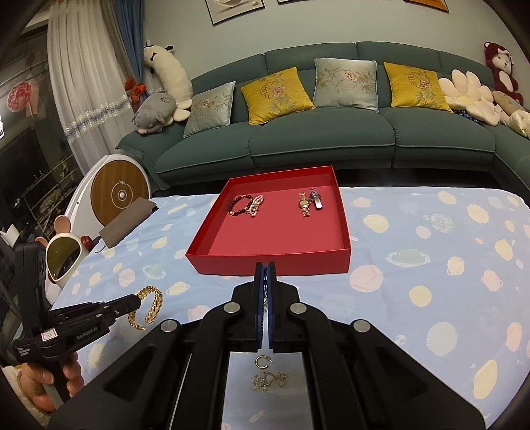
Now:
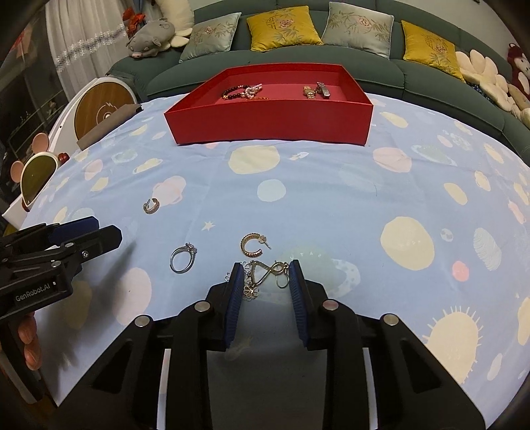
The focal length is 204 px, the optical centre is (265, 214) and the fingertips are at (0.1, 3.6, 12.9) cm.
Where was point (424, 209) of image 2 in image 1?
[384, 322]
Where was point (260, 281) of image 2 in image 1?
[269, 382]
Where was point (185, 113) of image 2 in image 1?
[202, 256]
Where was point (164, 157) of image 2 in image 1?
[190, 283]
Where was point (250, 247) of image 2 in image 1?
[261, 363]
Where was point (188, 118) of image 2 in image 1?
[206, 259]
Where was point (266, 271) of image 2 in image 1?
[273, 377]
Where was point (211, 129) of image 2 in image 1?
[224, 267]
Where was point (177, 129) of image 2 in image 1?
[197, 264]
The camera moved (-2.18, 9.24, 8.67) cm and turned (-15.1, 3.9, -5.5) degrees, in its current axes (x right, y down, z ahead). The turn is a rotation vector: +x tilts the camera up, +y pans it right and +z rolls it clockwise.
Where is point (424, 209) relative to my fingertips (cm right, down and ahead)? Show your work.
In image 1: (384, 322)
Lens distortion: too large to triangulate
Depth ≈ 13.9 cm
Right of the camera ≈ 14.0 cm
Down from the camera ≈ -0.5 cm
Offset = (right, down, depth) - fingertips = (14.0, -0.5, 13.9) - (0.1, 3.6, 12.9) = (13.9, -4.1, 1.0) cm
Between the fingers? no
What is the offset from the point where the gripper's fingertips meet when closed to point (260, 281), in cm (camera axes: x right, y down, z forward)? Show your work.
In image 1: (269, 382)
Lens distortion: too large to triangulate
Depth ≈ 12.5 cm
Right of the camera = (x - centre x) × depth / focal length = (260 - 265) × 12.5 / 204 = -0.3 cm
Down from the camera = (y - centre y) × depth / focal length = (281 - 214) × 12.5 / 204 = 4.1 cm
Offset = (right, down, depth) - fingertips = (-0.3, 4.1, 12.5) - (0.1, 3.6, 12.9) = (-0.4, 0.5, -0.4) cm
Between the fingers? yes
